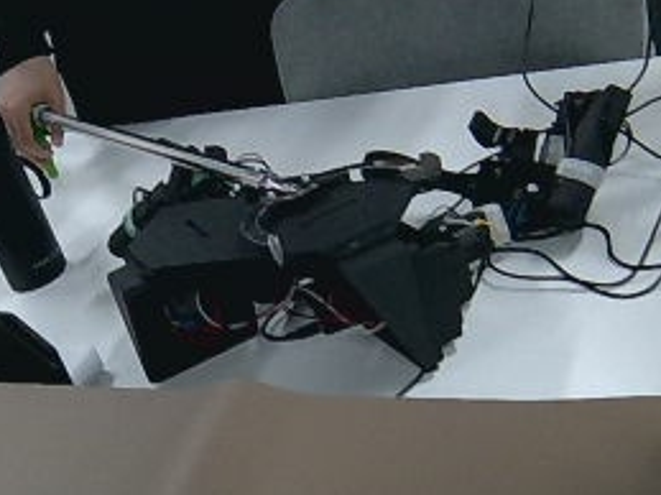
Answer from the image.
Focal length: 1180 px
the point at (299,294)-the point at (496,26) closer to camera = point at (299,294)
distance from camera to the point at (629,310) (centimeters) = 94
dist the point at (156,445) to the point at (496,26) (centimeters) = 75
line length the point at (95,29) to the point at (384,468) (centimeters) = 94
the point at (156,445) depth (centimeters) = 78
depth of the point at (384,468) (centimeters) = 70
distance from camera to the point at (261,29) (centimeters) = 150
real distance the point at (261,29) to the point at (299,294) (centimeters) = 58
